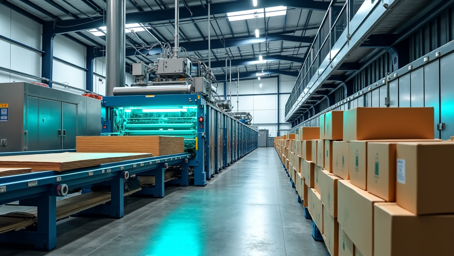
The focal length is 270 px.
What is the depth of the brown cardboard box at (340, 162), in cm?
246.3
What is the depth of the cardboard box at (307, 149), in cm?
420.3
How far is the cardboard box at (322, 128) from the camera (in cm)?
320.3
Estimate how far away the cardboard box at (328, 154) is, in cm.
285.5
